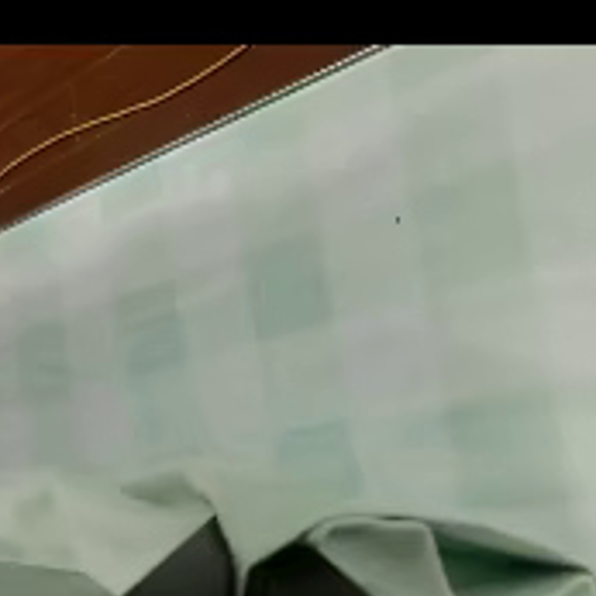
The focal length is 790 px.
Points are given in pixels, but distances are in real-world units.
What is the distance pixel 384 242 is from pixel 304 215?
0.127 feet

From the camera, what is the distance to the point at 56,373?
409mm

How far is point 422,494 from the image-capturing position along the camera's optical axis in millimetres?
297

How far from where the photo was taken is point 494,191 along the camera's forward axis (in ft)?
0.95

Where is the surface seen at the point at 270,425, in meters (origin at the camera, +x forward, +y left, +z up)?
(0.333, 0.012, -0.054)

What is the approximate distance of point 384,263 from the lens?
312mm

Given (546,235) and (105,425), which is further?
(105,425)

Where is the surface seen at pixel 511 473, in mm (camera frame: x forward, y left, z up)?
(278, -74, -62)

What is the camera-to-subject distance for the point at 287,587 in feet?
0.46

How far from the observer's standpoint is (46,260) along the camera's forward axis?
418mm

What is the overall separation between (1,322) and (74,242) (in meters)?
0.07

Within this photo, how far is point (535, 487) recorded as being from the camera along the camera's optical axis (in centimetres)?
27.3

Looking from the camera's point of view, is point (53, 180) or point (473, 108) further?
point (53, 180)

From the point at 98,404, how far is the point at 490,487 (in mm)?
201

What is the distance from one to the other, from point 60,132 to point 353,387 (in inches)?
8.65

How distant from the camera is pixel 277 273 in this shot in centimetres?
33.8

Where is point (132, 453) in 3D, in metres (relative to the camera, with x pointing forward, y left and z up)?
(0.376, 0.081, -0.075)

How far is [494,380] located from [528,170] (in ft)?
0.24

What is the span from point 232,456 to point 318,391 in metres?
0.06

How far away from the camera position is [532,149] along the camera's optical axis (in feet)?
0.94
